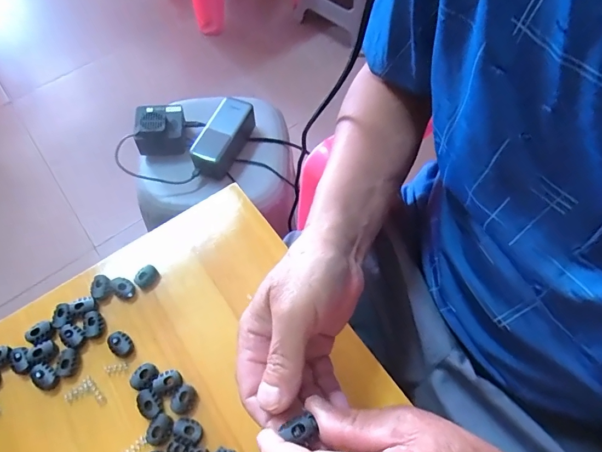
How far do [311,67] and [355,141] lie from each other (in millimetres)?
917

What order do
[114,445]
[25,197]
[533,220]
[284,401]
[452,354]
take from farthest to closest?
[25,197] → [452,354] → [114,445] → [533,220] → [284,401]

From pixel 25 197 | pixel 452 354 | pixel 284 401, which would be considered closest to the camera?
pixel 284 401

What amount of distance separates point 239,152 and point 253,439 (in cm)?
46.5

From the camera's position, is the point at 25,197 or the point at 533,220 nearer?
the point at 533,220

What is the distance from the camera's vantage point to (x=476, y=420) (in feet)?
1.210

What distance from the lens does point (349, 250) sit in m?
0.285

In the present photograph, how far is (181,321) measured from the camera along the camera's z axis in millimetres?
352

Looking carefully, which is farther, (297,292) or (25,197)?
(25,197)

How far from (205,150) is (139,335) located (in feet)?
1.185

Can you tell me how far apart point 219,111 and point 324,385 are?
0.500m

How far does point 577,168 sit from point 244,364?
0.737ft

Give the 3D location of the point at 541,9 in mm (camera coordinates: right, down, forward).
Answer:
(121, -110, 213)

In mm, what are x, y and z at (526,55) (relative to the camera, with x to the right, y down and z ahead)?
(121, -92, 227)

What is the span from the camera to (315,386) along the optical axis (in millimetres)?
277

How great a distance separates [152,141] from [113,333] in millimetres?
392

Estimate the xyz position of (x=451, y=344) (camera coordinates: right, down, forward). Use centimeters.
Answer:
(13.9, 11.0, 38.7)

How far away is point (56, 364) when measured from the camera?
31.6cm

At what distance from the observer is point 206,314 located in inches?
14.16

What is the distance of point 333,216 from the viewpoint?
287 mm

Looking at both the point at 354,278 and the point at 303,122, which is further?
the point at 303,122

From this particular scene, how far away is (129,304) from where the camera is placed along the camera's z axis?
34.7 cm

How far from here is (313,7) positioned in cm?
126.5
